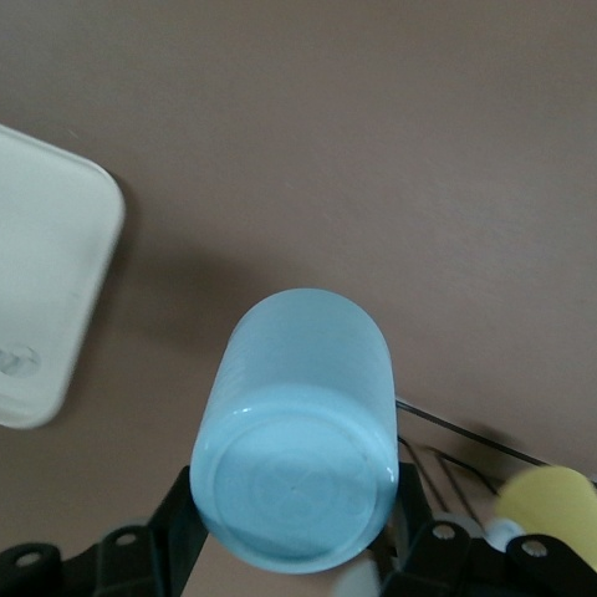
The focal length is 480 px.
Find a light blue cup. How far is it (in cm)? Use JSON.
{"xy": [295, 463], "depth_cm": 13.0}
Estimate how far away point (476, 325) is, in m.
0.405
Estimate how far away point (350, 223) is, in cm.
38.3
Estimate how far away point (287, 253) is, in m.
0.383
